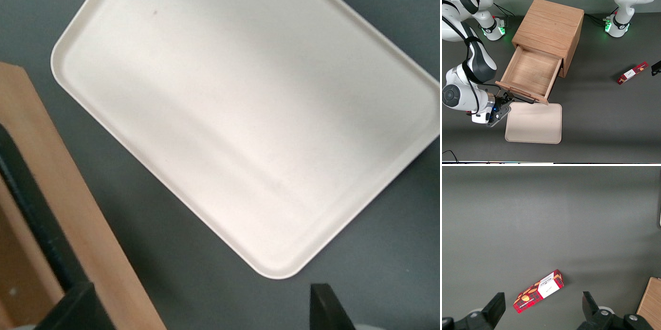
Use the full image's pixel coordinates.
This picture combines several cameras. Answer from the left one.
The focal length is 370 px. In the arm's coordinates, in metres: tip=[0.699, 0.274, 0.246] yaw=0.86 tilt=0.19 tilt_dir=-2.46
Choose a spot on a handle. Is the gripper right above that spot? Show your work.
Handle: pixel (13, 189)
Spot straight below the gripper: (259, 188)
Gap right in the picture ≈ -0.089 m
Gap up in the picture ≈ 0.042 m
Picture right, in the arm's axes = (cos(yaw), sin(yaw)) = (cos(0.86), sin(0.86)) = (0.652, 0.758)
Picture up, in the arm's axes = (-sin(yaw), cos(yaw)) = (-0.758, 0.652)
Move = gap right × picture right + gap up × picture up = -0.089 × (0.652, 0.758) + 0.042 × (-0.758, 0.652) = (-0.090, -0.040) m
New position = tip + move = (0.699, 0.274) + (-0.090, -0.040) = (0.609, 0.234) m
Distance to move = √((-0.090)² + (-0.040)²) = 0.098 m
Lined up (within 0.02 m)? 0.098 ≥ 0.02, so no
